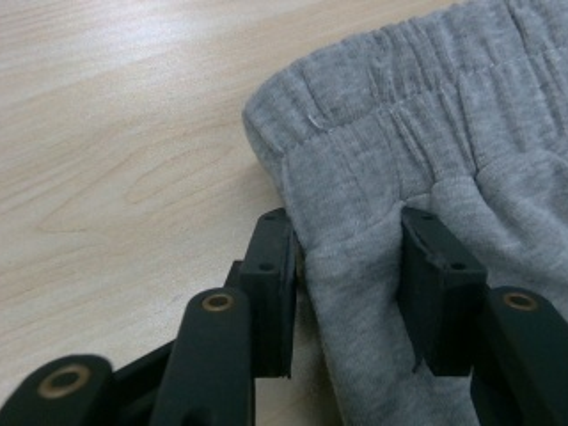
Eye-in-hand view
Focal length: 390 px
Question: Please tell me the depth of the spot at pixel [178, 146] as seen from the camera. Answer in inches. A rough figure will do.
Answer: ~5 in

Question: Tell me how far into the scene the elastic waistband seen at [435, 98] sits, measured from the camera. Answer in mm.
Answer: ~97 mm

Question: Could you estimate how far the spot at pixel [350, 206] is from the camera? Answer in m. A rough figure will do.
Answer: ~0.09 m

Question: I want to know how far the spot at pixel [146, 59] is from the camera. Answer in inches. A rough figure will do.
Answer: ~6 in

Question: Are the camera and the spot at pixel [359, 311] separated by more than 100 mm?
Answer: no

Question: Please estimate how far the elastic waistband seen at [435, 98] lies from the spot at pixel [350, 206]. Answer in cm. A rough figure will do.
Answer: ~4 cm

